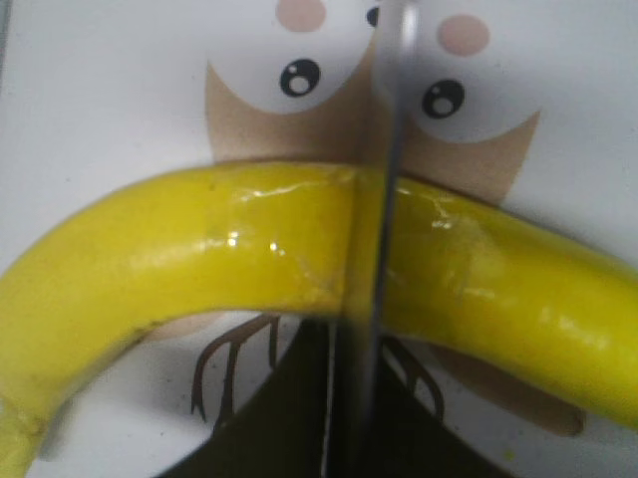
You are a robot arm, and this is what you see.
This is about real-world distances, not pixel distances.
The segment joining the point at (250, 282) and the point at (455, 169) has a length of 5.7 centimeters.
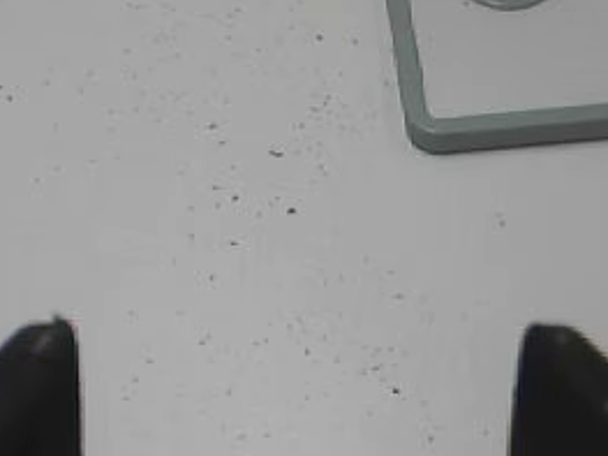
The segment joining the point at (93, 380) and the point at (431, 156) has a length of 13.9 centimeters.
